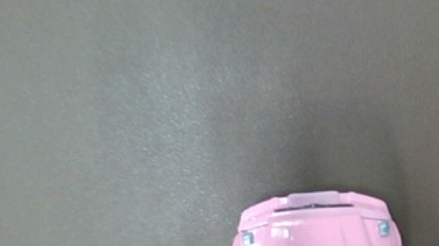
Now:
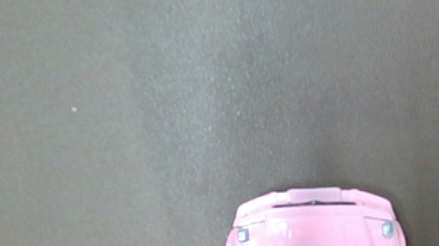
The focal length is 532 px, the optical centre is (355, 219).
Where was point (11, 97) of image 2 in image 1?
out of view
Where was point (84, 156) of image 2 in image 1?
out of view
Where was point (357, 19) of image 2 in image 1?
out of view
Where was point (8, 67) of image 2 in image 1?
out of view
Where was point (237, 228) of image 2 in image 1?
moved
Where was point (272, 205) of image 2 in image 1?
moved
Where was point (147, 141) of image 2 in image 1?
out of view
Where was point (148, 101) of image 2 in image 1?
out of view
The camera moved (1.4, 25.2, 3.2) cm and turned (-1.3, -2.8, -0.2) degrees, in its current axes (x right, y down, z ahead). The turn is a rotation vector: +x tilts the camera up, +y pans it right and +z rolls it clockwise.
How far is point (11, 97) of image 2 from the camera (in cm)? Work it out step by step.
Same point in image 1: out of view, so can't triangulate
Depth by eye ≈ 16.0 cm
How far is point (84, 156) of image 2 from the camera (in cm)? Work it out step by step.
Same point in image 1: out of view, so can't triangulate
Depth by eye ≈ 16.3 cm
